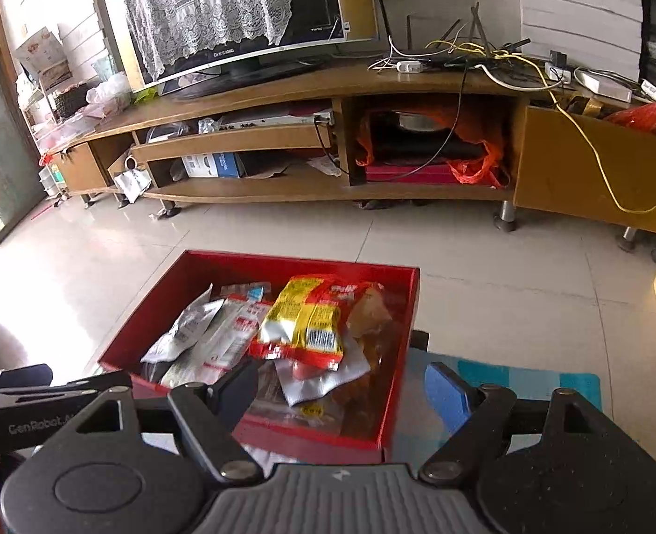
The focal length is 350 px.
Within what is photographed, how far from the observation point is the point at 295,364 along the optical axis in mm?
268

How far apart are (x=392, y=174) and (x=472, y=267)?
28.6 centimetres

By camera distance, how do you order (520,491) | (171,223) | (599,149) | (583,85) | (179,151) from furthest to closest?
(171,223) → (179,151) → (583,85) → (599,149) → (520,491)

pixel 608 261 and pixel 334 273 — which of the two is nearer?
pixel 334 273

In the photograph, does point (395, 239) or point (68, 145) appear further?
point (68, 145)

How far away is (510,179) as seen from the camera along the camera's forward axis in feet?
2.377

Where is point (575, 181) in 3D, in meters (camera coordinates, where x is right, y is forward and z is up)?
(0.516, 0.582, 0.189)

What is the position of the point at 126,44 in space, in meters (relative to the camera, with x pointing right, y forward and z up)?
(-0.720, 0.893, 0.798)

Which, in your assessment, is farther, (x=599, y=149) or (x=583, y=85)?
(x=583, y=85)

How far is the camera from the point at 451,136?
0.741 m

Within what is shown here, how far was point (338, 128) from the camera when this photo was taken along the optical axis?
2.447ft

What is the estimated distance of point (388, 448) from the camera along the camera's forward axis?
215 mm

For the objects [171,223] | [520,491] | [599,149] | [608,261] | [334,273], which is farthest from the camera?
[171,223]

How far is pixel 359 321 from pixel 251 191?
29.22 inches

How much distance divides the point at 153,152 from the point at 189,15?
449 millimetres

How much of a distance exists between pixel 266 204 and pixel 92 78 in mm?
1197

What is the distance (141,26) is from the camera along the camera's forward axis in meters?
0.834

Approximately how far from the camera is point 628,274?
2.092ft

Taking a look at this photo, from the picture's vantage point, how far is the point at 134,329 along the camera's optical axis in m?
0.328

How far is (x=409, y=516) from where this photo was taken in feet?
0.140

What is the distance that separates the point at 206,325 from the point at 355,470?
275 millimetres

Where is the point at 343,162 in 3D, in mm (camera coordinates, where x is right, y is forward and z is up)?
(35, 810, 250)

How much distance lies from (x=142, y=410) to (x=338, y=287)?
221 millimetres
